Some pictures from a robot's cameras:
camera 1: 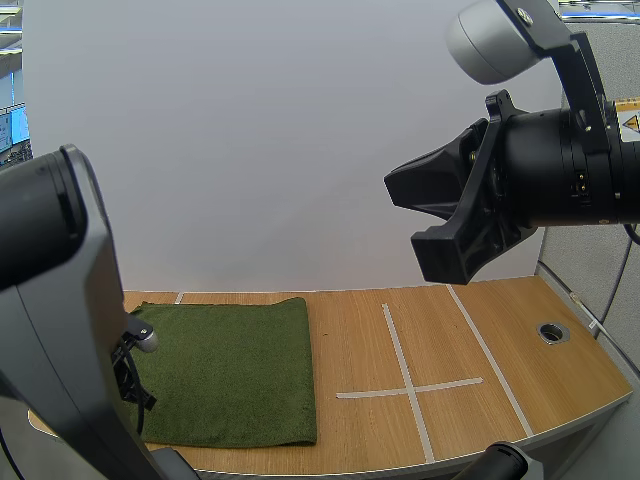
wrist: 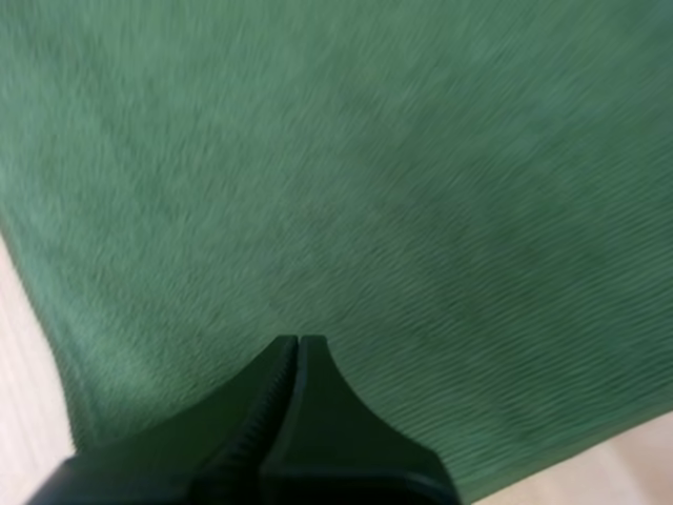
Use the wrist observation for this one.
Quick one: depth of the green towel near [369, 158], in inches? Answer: I'd estimate 5.6 in.
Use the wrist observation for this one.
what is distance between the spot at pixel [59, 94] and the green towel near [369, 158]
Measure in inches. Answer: It's about 5.1 in.
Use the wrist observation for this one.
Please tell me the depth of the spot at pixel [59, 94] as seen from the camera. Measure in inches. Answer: About 6.4 in.
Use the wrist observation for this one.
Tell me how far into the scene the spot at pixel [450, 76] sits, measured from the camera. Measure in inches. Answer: Around 5.5 in.
